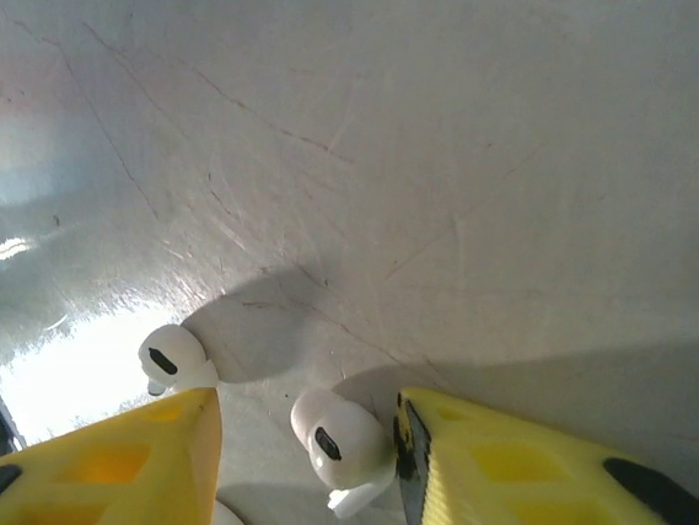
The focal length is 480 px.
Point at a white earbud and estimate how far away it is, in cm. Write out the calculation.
Pixel: (340, 438)
Opposite edges: (321, 388), (373, 500)
Size in pixels = sqrt((373 - 321)^2 + (500 - 388)^2) = 123 px
True size: about 2.5 cm
Depth = focal length * true size / size in pixels = 480 * 2.5 / 123 = 9.8 cm
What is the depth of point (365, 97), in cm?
8.0
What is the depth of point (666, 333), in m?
0.062
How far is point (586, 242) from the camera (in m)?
0.065
